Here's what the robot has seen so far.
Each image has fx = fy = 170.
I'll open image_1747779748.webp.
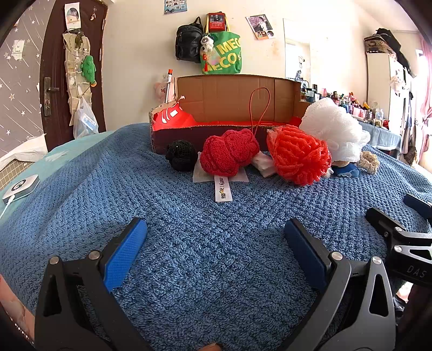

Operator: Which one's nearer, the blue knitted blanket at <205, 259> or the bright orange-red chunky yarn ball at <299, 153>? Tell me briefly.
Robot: That's the blue knitted blanket.
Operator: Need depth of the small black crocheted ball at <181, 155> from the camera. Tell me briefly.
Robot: I'd estimate 17.4 centimetres.
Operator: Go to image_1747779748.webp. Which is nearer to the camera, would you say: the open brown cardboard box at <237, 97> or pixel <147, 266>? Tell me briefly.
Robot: Pixel <147, 266> is closer to the camera.
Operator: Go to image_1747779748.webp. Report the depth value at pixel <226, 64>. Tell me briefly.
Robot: It's 109.2 centimetres away.
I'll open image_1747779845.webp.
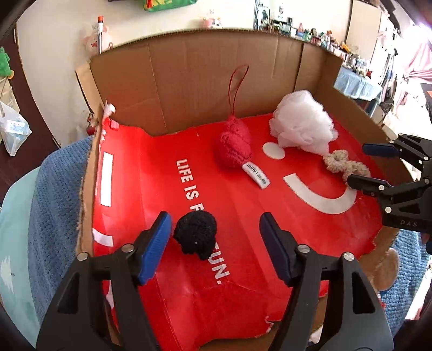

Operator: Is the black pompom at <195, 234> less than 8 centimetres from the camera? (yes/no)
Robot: No.
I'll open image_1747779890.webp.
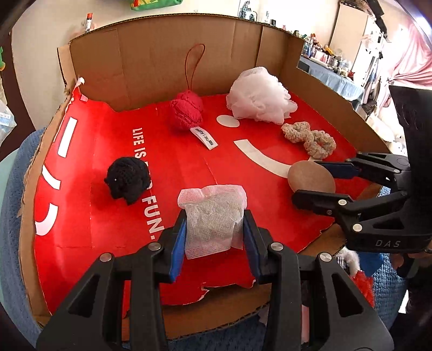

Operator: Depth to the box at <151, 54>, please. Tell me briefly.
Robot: Approximately 16.8 centimetres.
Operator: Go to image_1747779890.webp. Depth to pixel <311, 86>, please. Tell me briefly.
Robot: That's 21.9 centimetres.
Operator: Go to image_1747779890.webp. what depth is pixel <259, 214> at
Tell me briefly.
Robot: Close to 13.4 centimetres.
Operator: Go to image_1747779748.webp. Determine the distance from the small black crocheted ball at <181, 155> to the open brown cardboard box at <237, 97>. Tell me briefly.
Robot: Somewhere around 34.1 centimetres.
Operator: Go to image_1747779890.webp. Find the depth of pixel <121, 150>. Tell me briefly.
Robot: 16.4 centimetres, roughly.
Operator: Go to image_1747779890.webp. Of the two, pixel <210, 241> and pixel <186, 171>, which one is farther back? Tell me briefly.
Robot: It's pixel <186, 171>.
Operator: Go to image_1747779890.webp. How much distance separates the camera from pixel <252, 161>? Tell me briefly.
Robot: Around 17.2 centimetres.
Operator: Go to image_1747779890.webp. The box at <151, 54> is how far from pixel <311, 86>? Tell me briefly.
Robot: Best guess: 25.3 centimetres.
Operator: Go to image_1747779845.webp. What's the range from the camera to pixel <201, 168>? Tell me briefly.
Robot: Roughly 19.1 centimetres.
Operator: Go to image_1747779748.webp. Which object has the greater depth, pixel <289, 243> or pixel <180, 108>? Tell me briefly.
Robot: That's pixel <180, 108>.
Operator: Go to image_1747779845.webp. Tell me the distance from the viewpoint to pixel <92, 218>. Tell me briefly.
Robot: I'd say 9.3 centimetres.
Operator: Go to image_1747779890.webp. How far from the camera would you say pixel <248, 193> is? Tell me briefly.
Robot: Its depth is about 14.6 centimetres.
